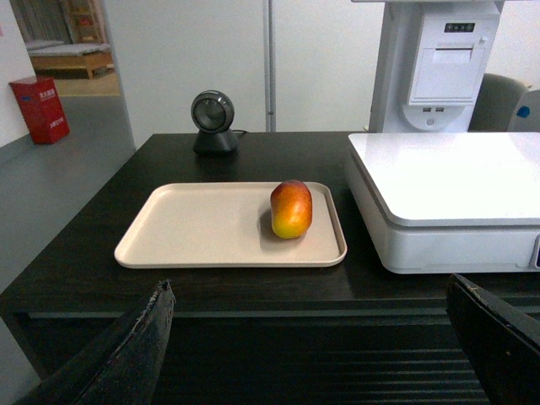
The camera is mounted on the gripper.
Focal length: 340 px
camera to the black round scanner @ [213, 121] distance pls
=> Maybe 73 centimetres.
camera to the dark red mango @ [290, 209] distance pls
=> Maybe 45 centimetres.
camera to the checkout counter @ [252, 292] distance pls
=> Maybe 39 centimetres.
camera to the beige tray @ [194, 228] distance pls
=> Maybe 50 centimetres.
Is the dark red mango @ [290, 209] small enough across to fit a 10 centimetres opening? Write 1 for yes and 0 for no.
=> 1
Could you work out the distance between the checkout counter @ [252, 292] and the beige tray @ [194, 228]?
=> Approximately 16 centimetres.
